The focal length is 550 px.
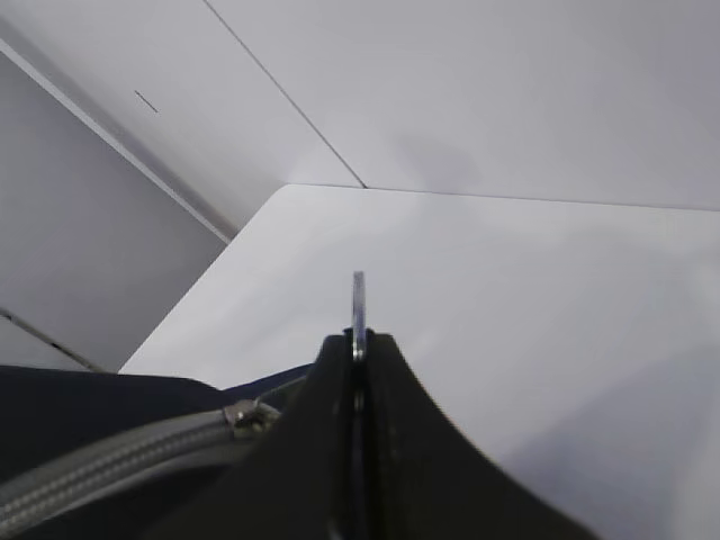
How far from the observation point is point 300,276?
0.57 meters

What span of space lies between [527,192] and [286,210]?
0.35 m

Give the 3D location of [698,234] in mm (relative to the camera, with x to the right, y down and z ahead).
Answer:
(193, -9, 321)

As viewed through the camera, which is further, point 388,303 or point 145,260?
point 145,260

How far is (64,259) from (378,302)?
81.9 cm

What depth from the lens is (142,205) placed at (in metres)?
1.14

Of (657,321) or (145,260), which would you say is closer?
(657,321)

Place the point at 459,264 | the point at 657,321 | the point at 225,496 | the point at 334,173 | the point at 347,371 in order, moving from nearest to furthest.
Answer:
the point at 225,496, the point at 347,371, the point at 657,321, the point at 459,264, the point at 334,173

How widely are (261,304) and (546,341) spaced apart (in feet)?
1.07

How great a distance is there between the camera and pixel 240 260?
0.69 meters

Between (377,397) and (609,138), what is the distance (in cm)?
30.1

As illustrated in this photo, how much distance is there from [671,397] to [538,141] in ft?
0.60

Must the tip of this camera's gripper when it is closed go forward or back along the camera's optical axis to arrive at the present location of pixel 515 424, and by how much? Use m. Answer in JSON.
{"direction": "forward", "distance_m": 0.189}

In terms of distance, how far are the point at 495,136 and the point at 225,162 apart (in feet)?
1.66

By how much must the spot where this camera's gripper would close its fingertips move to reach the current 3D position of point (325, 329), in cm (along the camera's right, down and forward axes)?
(-3.1, 4.4, 36.1)

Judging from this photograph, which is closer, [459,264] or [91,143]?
[459,264]

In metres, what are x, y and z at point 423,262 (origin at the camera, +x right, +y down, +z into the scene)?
(0.050, 0.011, 0.454)

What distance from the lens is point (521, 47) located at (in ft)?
1.04

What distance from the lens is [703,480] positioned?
0.788ft

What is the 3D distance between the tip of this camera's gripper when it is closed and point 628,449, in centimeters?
20.6

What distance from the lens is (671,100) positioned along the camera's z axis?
288 millimetres

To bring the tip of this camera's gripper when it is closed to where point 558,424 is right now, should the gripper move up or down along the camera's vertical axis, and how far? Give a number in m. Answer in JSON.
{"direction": "down", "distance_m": 0.067}

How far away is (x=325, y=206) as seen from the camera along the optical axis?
2.089 feet

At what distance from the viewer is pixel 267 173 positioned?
2.458 ft

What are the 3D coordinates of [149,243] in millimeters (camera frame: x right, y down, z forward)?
(-447, -13, 1160)

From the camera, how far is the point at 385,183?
56.7cm

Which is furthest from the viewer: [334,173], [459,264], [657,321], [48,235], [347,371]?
[48,235]
